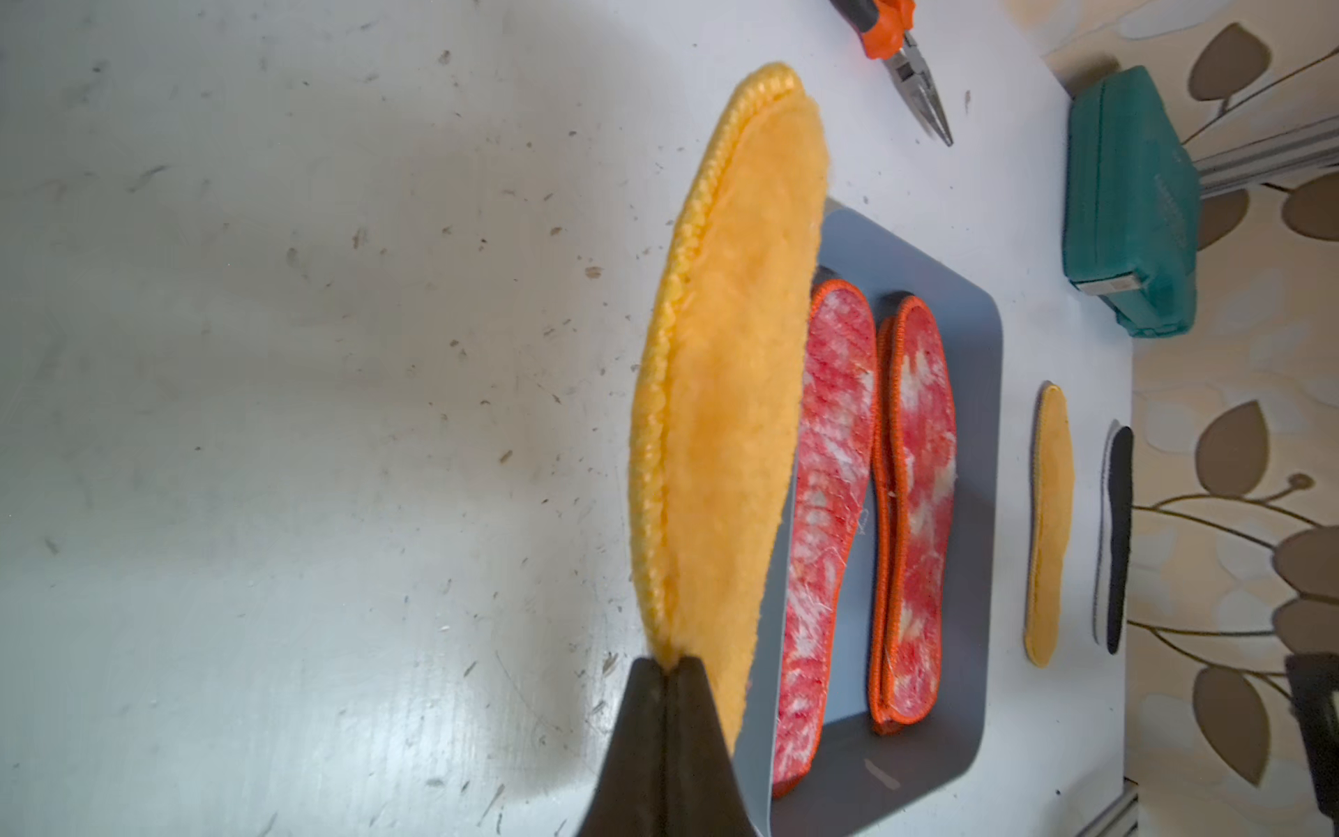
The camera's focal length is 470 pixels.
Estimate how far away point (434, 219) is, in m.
0.16
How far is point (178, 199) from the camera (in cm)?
12.5
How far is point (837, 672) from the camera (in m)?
0.27
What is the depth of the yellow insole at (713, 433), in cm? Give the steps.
True size ≈ 11.1 cm
Edge pixels: (687, 654), (756, 71)
Apparent size = √((756 − 687)² + (654 − 71)²) = 587 px
Distance from the camera = focal length × true size / apparent size = 470 × 11.1 / 587 = 8.9 cm
